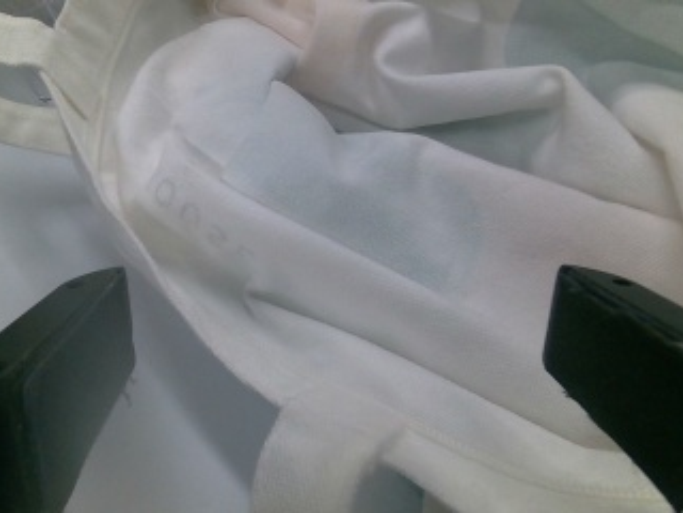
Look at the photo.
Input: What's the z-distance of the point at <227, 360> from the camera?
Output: 109 mm
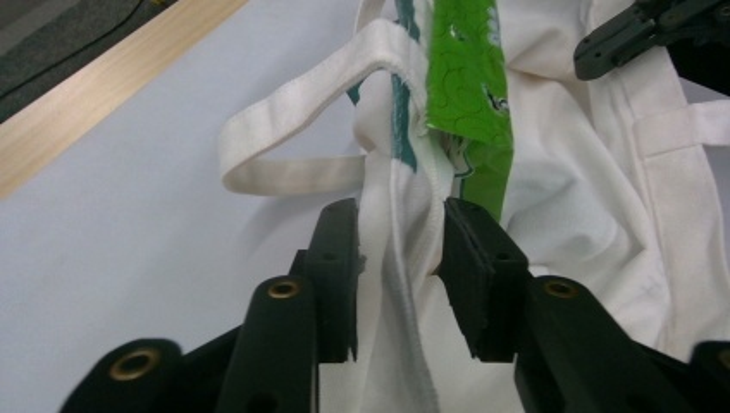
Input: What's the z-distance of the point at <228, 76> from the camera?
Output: 306 mm
